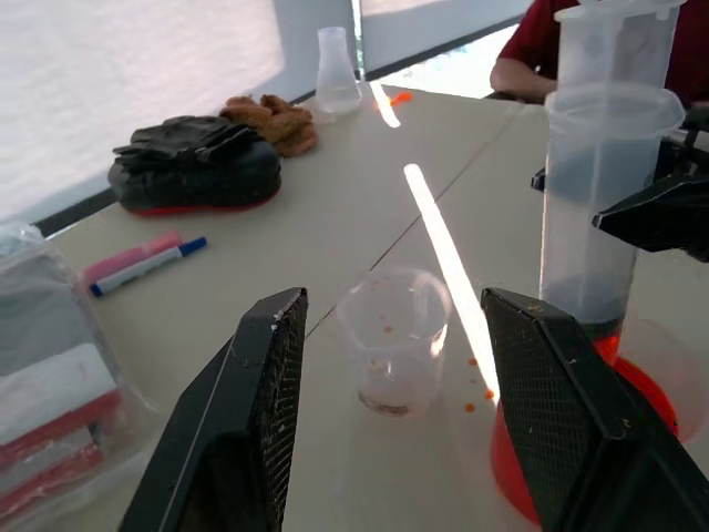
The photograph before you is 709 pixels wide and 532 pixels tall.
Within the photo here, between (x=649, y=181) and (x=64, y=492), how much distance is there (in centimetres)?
40.1

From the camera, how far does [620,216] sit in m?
0.162

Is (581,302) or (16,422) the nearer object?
(581,302)

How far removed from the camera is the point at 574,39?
0.506 ft

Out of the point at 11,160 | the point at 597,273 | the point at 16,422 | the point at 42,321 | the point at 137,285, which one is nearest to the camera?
the point at 597,273

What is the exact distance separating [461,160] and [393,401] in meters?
0.436

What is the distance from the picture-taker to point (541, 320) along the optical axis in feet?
0.252

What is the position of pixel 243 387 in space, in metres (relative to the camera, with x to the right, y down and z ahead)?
(-0.017, 0.018, 0.065)

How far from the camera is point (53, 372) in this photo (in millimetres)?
319

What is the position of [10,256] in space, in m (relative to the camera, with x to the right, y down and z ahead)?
(-0.342, -0.010, 0.428)

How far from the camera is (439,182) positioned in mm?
601

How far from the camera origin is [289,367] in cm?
8.0

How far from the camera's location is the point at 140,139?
1.933ft

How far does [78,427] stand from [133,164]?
0.361 metres

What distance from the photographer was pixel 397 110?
820 millimetres

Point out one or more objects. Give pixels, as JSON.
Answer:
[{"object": "small clear cup", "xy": [394, 340]}]

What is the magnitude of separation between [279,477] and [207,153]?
50.1 cm

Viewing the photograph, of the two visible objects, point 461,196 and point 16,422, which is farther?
point 461,196
